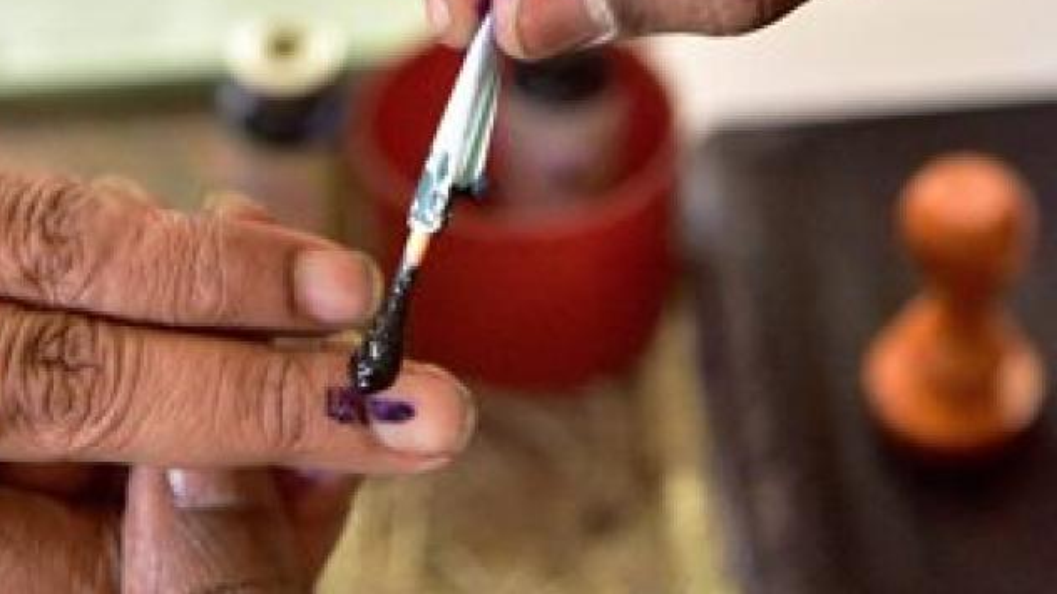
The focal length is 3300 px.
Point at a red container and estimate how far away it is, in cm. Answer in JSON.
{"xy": [519, 261], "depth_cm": 59.0}
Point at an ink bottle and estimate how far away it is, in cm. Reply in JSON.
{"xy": [283, 119], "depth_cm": 62.0}
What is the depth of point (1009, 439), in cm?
57.1
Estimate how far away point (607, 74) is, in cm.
60.6
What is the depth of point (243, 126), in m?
0.625
